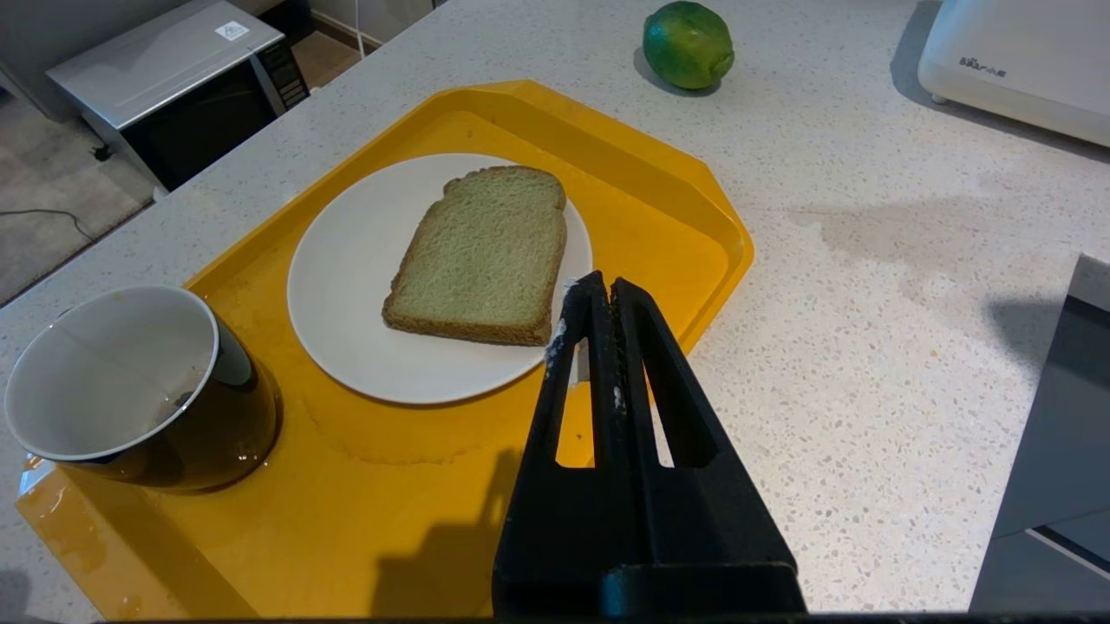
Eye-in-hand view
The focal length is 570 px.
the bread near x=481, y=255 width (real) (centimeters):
10.0
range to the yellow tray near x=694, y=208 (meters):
0.409
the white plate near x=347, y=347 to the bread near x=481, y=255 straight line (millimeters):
101
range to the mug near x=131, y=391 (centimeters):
29.9
